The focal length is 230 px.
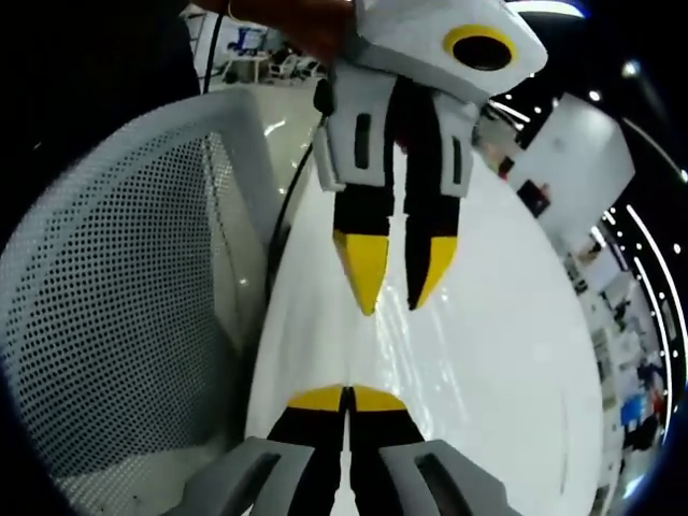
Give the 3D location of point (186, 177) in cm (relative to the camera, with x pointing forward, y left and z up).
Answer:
(12.0, 11.0, 6.7)

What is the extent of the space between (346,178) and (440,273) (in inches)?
2.89

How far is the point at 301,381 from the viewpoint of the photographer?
6.57 inches

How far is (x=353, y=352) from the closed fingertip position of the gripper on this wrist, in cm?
7.0

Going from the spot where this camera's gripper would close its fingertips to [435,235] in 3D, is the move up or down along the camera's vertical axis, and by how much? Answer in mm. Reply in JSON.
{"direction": "up", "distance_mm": 76}

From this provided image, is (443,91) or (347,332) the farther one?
(347,332)

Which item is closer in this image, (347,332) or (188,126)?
(188,126)

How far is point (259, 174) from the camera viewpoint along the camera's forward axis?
0.201 meters

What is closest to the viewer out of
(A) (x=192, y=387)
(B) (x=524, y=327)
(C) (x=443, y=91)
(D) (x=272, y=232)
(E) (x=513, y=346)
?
(C) (x=443, y=91)

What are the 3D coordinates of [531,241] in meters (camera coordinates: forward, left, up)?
(0.633, -0.697, 0.125)

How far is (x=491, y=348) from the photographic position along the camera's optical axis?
0.842 ft

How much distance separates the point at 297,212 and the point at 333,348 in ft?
0.567

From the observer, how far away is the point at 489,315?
293 millimetres

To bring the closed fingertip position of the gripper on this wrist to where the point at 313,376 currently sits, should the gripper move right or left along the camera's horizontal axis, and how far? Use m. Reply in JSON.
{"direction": "left", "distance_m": 0.037}

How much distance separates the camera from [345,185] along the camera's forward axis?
9.4cm

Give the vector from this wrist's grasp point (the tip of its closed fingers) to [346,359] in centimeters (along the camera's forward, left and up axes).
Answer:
(6.2, 1.0, -1.9)

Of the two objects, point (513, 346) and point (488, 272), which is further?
point (488, 272)

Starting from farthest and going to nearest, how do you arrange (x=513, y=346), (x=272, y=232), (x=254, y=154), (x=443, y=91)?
(x=513, y=346) > (x=272, y=232) > (x=254, y=154) > (x=443, y=91)

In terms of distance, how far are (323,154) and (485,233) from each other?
0.494 meters

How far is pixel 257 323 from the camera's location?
0.633ft

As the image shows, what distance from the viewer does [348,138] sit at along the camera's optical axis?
8.6 centimetres

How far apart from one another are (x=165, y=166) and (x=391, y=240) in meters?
0.273

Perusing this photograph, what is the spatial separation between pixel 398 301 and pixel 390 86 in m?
0.210

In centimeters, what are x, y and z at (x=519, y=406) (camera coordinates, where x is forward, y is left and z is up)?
(21.4, -25.4, -19.2)

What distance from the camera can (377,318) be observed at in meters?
0.225

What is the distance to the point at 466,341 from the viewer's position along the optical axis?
248 mm

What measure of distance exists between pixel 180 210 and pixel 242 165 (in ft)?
0.261
